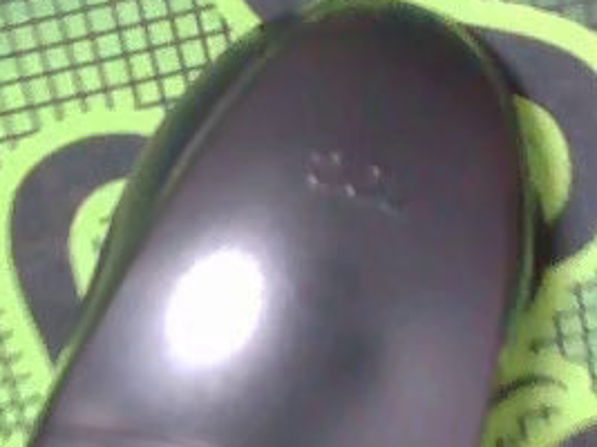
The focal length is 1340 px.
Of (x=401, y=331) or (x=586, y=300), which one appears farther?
(x=586, y=300)

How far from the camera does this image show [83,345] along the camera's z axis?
175 mm

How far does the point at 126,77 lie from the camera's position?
190 millimetres

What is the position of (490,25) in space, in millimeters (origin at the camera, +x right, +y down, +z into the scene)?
(26, -27, 191)

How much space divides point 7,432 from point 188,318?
0.05 metres

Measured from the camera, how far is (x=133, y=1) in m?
0.19

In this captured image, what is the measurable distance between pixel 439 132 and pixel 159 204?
0.04m

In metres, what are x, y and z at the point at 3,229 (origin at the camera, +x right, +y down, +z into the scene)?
(-0.043, 0.001, 0.195)

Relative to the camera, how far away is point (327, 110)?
168mm

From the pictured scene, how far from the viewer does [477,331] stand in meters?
0.17

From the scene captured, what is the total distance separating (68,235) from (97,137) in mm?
15

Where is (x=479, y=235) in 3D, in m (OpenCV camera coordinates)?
(0.022, 0.002, 0.172)

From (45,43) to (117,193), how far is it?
23 mm

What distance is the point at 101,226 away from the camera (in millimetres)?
195

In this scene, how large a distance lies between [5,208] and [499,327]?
7.2 centimetres

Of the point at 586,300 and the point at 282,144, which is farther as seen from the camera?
the point at 586,300

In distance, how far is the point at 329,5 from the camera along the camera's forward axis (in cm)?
18.4

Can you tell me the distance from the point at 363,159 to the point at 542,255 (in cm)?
4.4

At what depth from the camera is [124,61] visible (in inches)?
7.47

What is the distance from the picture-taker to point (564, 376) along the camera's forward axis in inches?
8.07

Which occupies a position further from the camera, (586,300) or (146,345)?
(586,300)
